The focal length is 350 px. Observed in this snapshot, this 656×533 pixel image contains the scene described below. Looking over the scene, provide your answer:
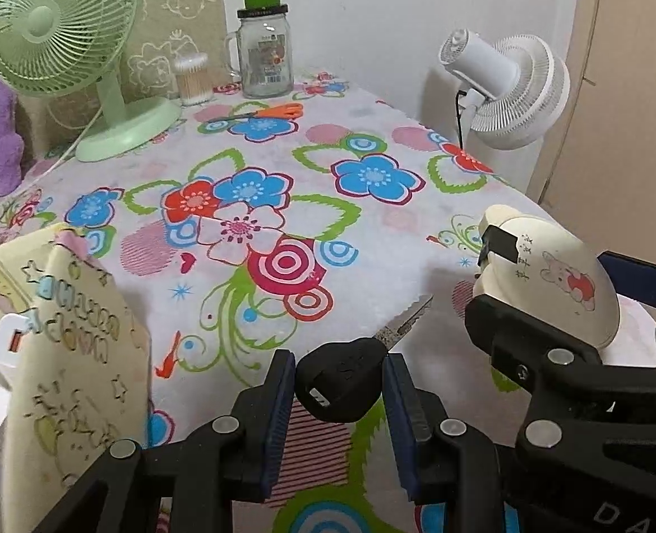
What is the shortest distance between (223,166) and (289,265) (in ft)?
0.519

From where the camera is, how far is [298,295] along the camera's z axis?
21.5cm

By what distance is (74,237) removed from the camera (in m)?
0.122

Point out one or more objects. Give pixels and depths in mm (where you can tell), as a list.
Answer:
- pale yellow patterned bag (84,366): 108 mm
- cotton swab box (192,77): 441 mm
- black-headed key (340,378): 120 mm
- flowered tablecloth (274,171): 315 mm
- green desk fan (62,19)

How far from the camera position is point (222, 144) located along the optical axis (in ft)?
1.184

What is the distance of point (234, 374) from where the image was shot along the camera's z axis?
7.03 inches

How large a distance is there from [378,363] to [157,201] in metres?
0.264

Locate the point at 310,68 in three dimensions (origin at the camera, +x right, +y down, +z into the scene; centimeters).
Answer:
(-3.4, -37.6, 57.6)

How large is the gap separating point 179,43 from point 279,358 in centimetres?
57.9

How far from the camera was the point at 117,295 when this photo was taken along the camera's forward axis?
0.510ft

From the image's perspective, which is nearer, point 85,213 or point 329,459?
point 329,459

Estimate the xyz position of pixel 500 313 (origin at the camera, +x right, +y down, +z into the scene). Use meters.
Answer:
(0.053, 0.014, 0.096)

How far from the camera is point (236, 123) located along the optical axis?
1.321 feet

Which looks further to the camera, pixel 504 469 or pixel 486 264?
pixel 486 264

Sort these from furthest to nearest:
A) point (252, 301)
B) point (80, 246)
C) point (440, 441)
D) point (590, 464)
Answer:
1. point (252, 301)
2. point (80, 246)
3. point (440, 441)
4. point (590, 464)

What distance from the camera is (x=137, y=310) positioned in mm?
208

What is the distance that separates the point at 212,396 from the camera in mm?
169

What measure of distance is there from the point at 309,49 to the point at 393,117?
0.303 metres
